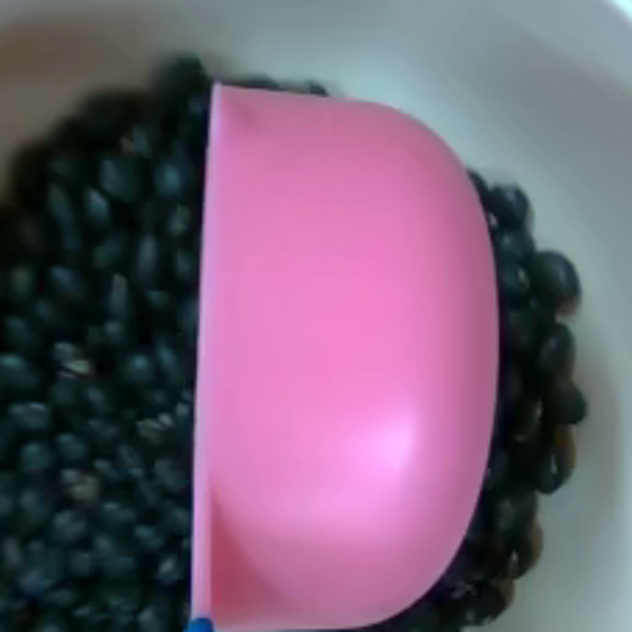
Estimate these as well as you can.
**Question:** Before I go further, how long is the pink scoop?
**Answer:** 7.0 cm.

